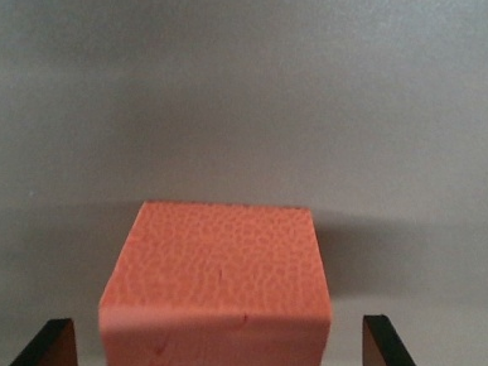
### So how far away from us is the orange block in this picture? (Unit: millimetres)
Approx. 124 mm

